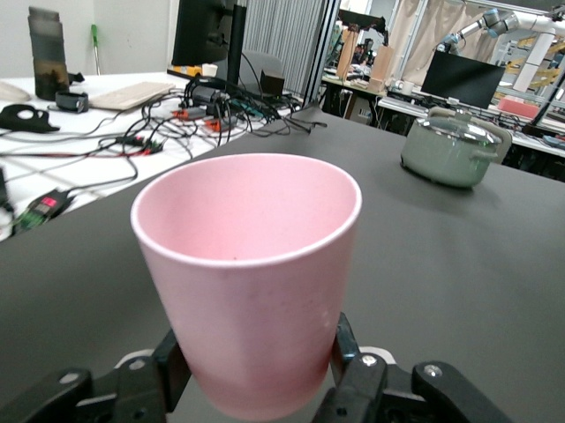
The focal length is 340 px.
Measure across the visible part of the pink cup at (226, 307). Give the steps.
Real size ≈ 9.0 cm
Edges: (209, 399), (256, 154)
Size in pixels = √((256 - 209)² + (399 - 154)²) = 249 px
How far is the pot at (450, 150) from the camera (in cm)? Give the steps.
Real size ≈ 22.9 cm
Edges: (408, 132), (490, 161)
Size in pixels = √((490 - 408)² + (161 - 132)²) = 87 px
Distance = focal length × real size / size in pixels = 340 × 22.9 / 87 = 89.5 cm
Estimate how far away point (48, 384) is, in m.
0.102
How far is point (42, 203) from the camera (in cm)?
46.7
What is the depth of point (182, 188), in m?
0.127
